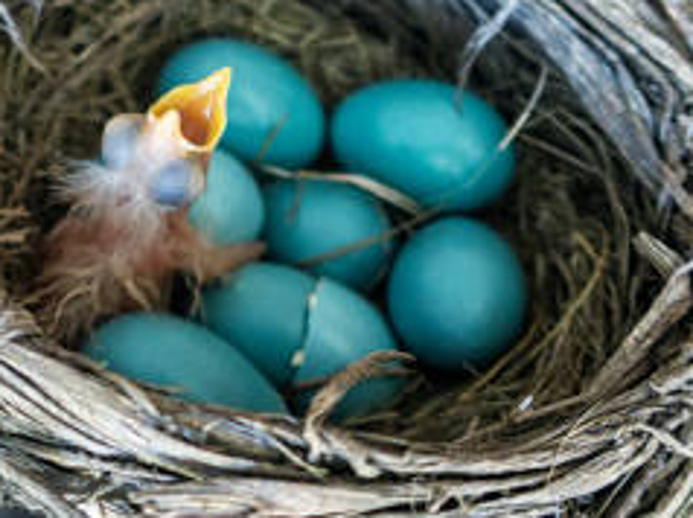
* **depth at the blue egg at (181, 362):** 0.212m
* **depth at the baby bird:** 0.229m
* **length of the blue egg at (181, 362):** 0.026m
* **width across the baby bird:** 0.027m
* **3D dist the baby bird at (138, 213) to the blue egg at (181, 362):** 0.025m
